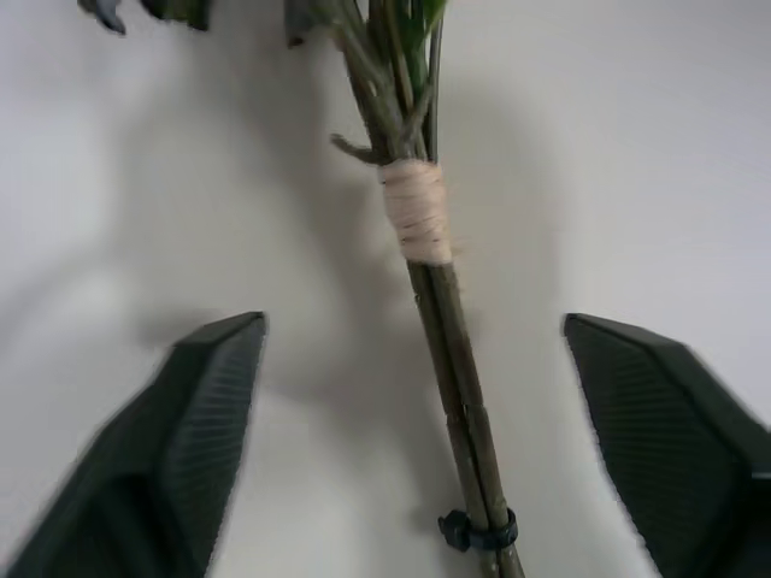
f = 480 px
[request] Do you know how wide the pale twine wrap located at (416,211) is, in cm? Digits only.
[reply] 1.3
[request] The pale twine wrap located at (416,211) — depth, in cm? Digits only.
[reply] 10.6
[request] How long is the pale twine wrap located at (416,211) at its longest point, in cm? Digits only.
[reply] 2.3
